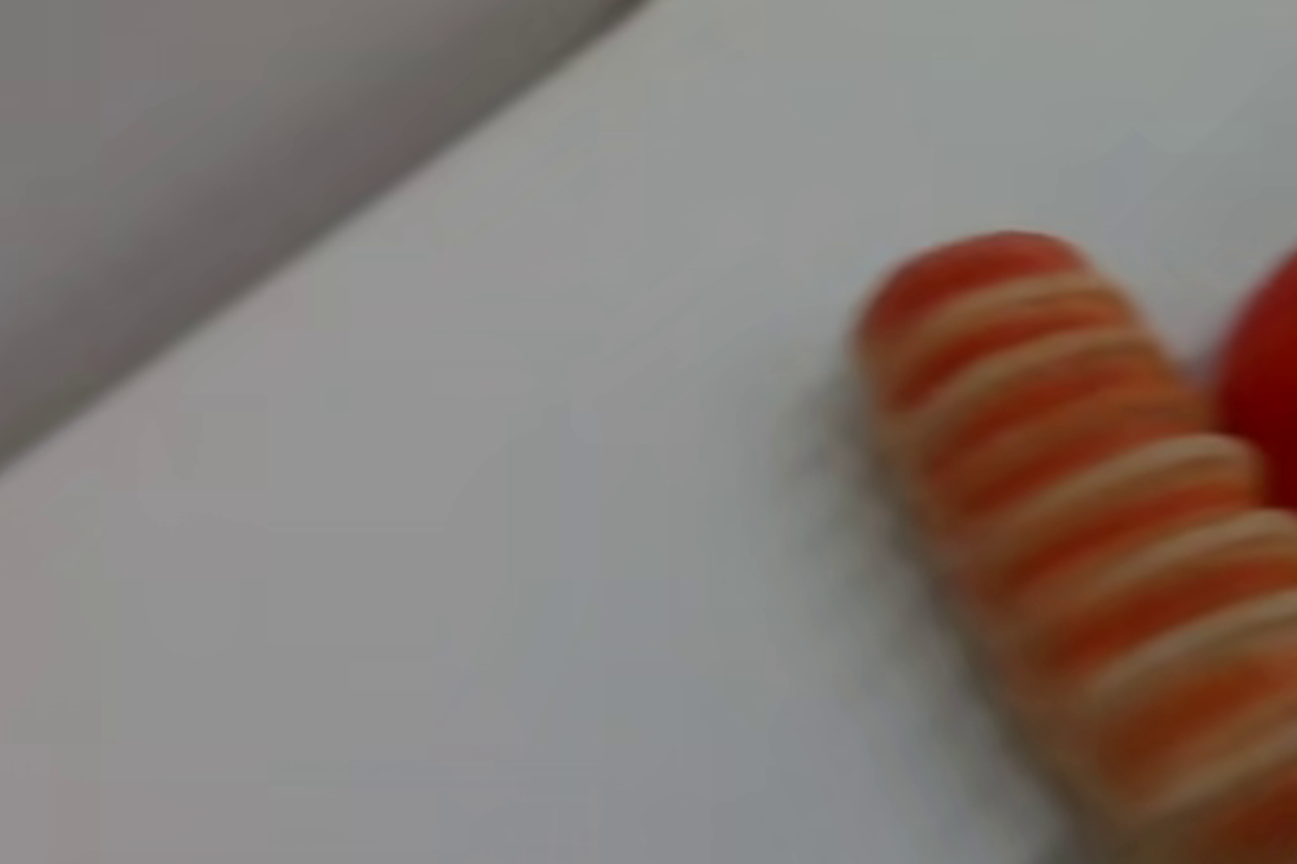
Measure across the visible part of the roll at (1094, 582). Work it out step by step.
Actual size ≈ 6.2 cm
Edge pixels: (987, 665), (1256, 458)
Size in the image = sqrt((1256 - 987)^2 + (665 - 458)^2) = 339 px
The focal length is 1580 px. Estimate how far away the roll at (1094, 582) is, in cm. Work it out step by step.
Distance = focal length * actual size / size in the image = 1580 * 6.2 / 339 = 28.9 cm
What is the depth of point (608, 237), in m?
0.370
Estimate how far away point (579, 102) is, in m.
0.397
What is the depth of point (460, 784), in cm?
29.0
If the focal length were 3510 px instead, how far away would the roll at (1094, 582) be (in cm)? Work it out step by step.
Distance = focal length * actual size / size in the image = 3510 * 6.2 / 339 = 64.2 cm
